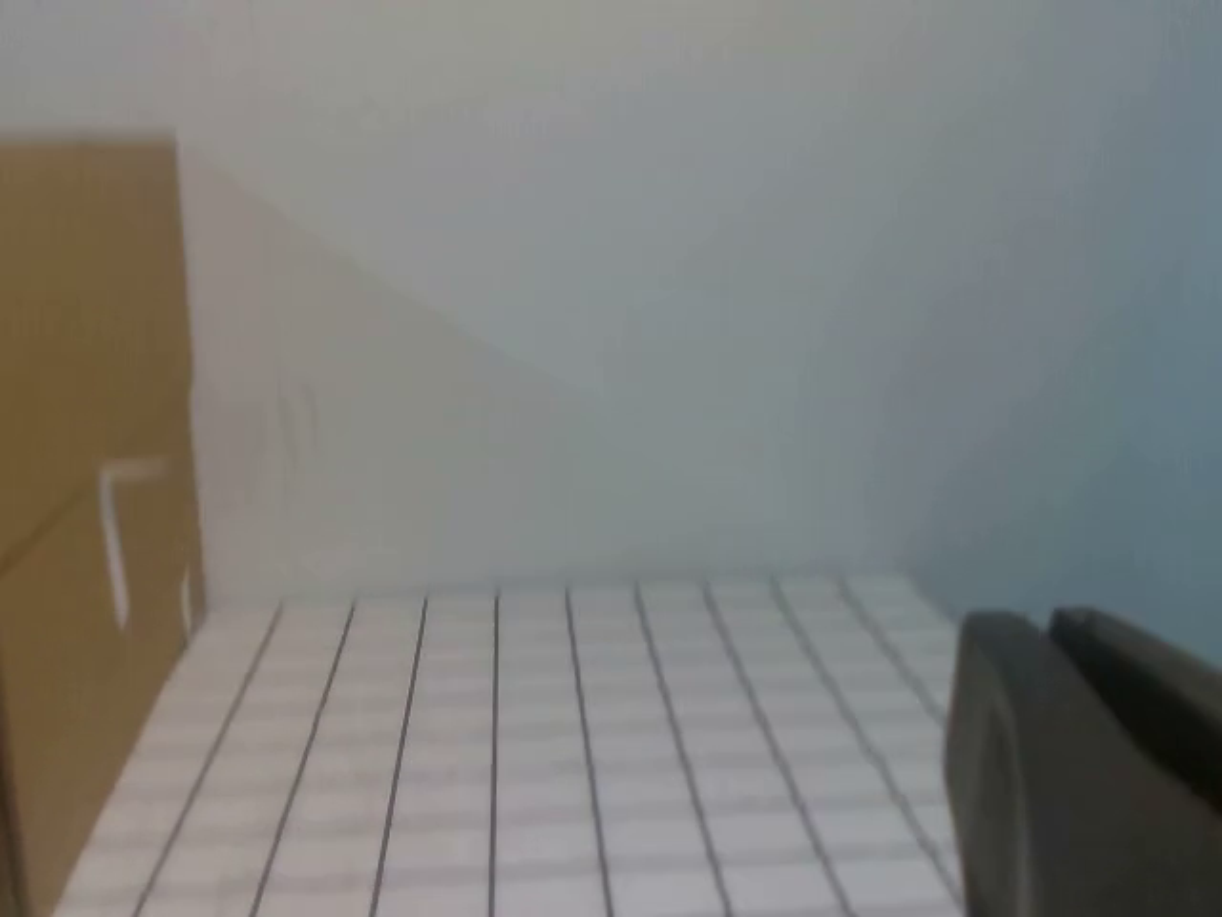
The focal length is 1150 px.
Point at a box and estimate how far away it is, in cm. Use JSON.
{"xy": [83, 474], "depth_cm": 54.3}
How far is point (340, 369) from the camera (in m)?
0.773
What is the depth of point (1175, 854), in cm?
4.7
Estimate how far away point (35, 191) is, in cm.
48.4
